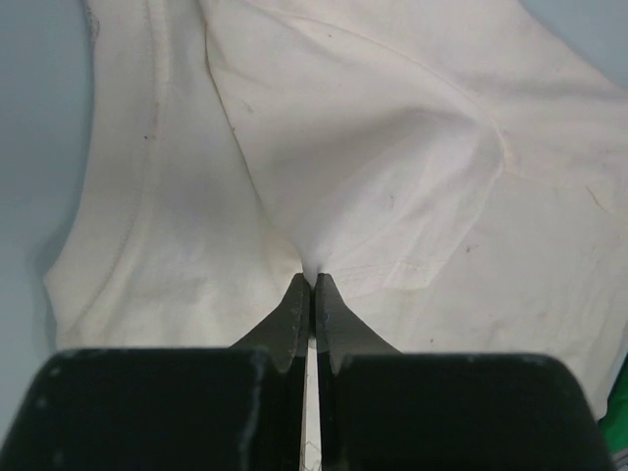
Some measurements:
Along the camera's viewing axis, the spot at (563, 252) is thirty-five centimetres out.
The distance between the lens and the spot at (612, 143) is thirty-four centimetres.
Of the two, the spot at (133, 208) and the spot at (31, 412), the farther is the spot at (133, 208).
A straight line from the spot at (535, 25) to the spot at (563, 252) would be twenty-one centimetres long.
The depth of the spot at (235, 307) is nineteen centimetres.
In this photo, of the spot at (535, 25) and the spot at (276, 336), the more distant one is the spot at (535, 25).
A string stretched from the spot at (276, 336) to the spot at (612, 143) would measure thirty-nine centimetres.
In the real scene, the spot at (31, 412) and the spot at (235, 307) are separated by seventeen centimetres, point to point.
